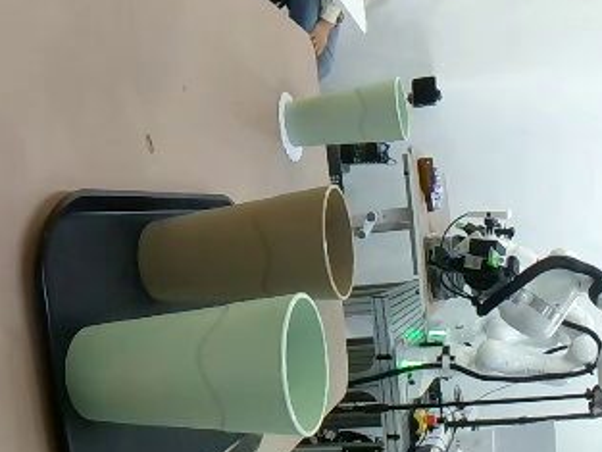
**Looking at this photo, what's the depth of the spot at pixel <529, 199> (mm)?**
The camera is 3414 mm from the spot at pixel <529, 199>.

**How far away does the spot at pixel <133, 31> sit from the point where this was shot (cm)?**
The depth is 58.7 cm.

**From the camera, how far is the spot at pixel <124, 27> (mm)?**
It's roughly 570 mm from the lens.

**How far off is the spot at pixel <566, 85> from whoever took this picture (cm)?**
334.5 cm from the camera.

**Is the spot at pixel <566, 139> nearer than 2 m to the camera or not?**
Nope

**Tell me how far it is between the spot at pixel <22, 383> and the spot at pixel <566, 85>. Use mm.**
I'd say 3418 mm.

